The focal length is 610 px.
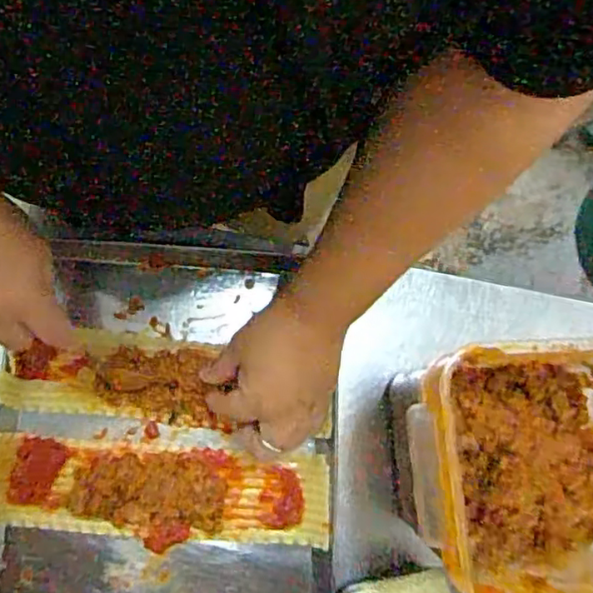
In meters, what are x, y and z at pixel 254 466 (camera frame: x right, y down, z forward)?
(-0.042, 0.152, 0.570)

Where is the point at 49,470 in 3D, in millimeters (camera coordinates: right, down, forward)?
(-221, 153, 533)

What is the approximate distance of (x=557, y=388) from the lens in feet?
1.82

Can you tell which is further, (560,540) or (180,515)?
(180,515)

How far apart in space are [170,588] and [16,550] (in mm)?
137

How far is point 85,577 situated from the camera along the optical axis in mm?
534

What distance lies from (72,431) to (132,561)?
12.1 centimetres

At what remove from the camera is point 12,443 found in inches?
20.65

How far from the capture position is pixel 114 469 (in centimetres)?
53.8

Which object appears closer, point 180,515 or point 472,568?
point 472,568

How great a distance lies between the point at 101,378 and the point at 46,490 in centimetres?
10.5

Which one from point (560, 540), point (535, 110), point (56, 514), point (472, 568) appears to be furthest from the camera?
point (56, 514)

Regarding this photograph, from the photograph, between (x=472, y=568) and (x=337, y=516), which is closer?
(x=472, y=568)

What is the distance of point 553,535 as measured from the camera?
1.559 ft

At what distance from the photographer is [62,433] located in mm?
542

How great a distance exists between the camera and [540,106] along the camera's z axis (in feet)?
1.12

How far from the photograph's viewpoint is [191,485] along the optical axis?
0.54 metres

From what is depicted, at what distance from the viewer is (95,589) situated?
1.755 feet

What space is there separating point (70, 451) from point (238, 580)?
182 mm

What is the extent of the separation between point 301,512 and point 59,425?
0.23 meters

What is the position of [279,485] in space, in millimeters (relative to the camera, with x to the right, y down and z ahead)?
(-20, 166, 569)

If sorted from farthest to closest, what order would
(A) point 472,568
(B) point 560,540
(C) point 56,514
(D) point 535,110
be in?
(C) point 56,514 → (B) point 560,540 → (A) point 472,568 → (D) point 535,110
